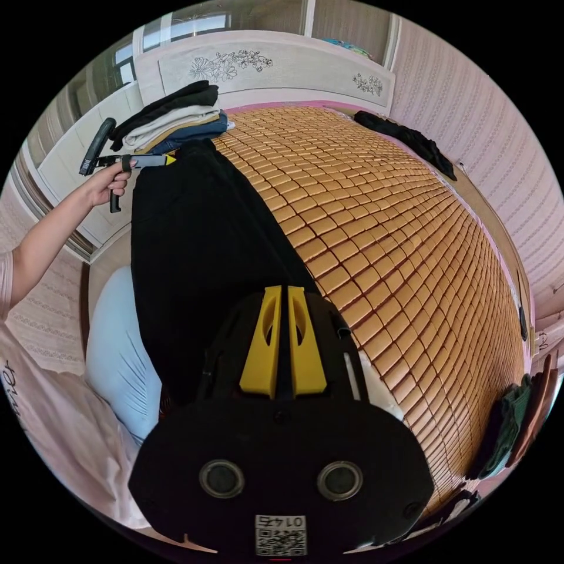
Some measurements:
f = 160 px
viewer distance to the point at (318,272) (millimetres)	199
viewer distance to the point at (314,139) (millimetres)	351
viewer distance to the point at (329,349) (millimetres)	72
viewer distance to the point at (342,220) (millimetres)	233
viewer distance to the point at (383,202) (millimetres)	266
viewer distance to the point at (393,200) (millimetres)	274
